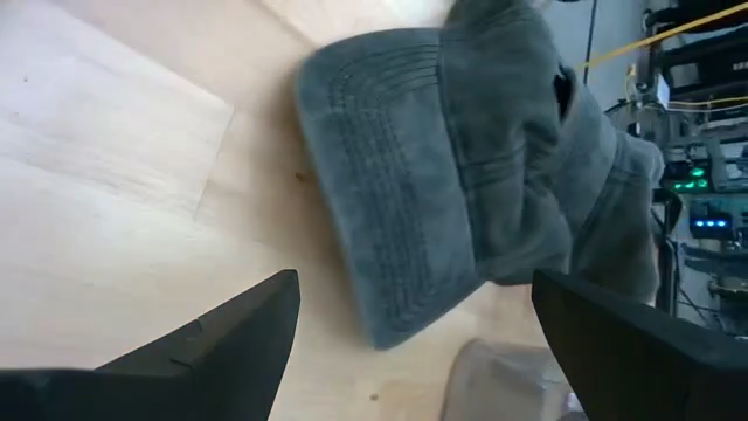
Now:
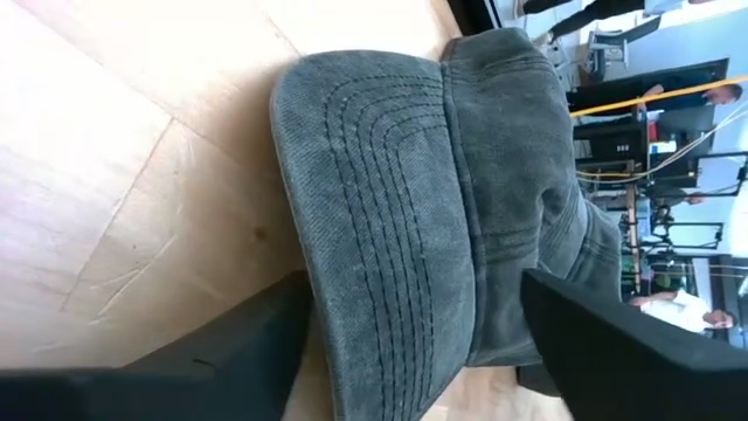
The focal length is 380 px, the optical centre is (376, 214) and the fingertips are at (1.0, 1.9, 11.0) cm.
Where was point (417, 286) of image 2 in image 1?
[405, 201]
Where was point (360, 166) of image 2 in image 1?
[356, 123]
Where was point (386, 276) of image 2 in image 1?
[377, 194]
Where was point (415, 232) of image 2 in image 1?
[402, 164]
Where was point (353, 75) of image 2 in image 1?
[355, 57]
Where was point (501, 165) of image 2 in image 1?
[481, 109]
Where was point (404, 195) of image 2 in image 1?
[392, 140]
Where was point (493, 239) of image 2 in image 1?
[476, 167]
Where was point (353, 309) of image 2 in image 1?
[352, 212]
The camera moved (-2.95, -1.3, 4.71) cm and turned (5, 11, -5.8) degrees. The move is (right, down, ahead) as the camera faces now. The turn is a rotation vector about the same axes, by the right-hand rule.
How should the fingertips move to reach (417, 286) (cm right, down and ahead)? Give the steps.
Match in image 1: (405, 201)
Lens distortion: small
With the camera's turn undone = (405, 201) rotated by (-5, -11, 5.8) degrees = (331, 234)
Disparity in x = 331 - 417 = -86 px
Pixels from centre = 331 - 376 = -45 px
Depth = (focal length · move right - pixels from centre · move ahead) / disparity = (380 · (-2.95) - (-45) · 4.71) / (-86) = (-1121 - (-211.95)) / (-86) = -909.05 / (-86) = 10.6 cm
Right of the camera = (x - centre x) · depth / focal length = (417 - 376) · 10.6 / 380 = 1.1 cm
Down from the camera = (y - centre y) · depth / focal length = (286 - 214) · 10.6 / 380 = 2.0 cm
Offset = (right, down, depth) - fingertips = (1.1, 2.0, 10.6) - (1.0, 1.9, 11.0) = (0.1, 0.1, -0.4) cm
Between the fingers? yes
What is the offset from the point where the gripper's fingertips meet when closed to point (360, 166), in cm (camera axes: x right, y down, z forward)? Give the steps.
Match in image 1: (356, 123)
Lens distortion: small
With the camera's turn undone = (356, 123) rotated by (-5, -11, 5.8) degrees = (290, 150)
Disparity in x = 290 - 360 = -70 px
Pixels from centre = 290 - 376 = -86 px
Depth = (focal length · move right - pixels from centre · move ahead) / disparity = (380 · (-2.95) - (-86) · 4.71) / (-70) = (-1121 - (-405.06)) / (-70) = -715.94 / (-70) = 10.2 cm
Right of the camera = (x - centre x) · depth / focal length = (360 - 376) · 10.2 / 380 = -0.4 cm
Down from the camera = (y - centre y) · depth / focal length = (166 - 214) · 10.2 / 380 = -1.3 cm
Offset = (right, down, depth) - fingertips = (-0.4, -1.3, 10.2) - (1.0, 1.9, 11.0) = (-1.4, -3.2, -0.8) cm
Between the fingers? no
